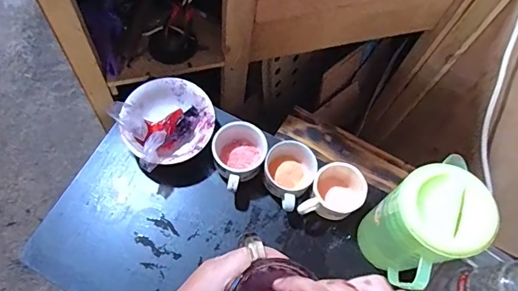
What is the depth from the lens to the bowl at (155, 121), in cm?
70.2
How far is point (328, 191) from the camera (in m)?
0.62
